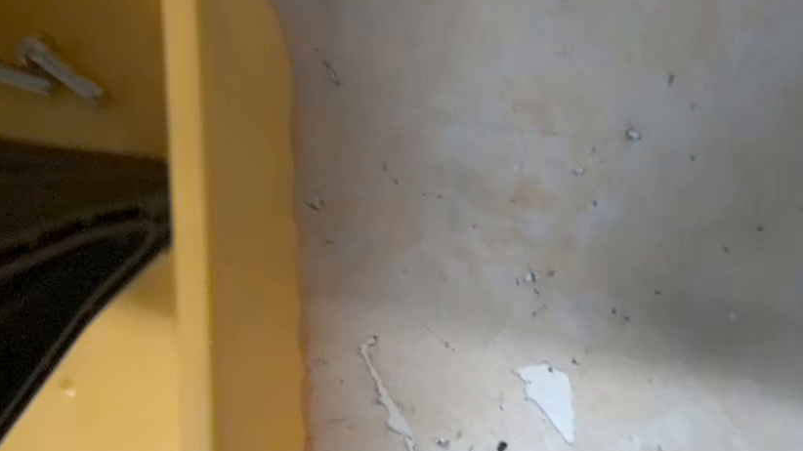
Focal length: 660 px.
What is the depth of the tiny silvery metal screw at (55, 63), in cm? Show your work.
Physical span ~ 2.5 cm
Edges: (21, 44), (101, 89)
Span in the image = sqrt((101 - 21)**2 + (89 - 44)**2) = 92 px
Depth = focal length * physical span / span in the image = 660 * 2.5 / 92 = 17.9 cm
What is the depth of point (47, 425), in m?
0.184
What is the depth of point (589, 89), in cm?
15.7
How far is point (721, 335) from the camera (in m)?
0.156
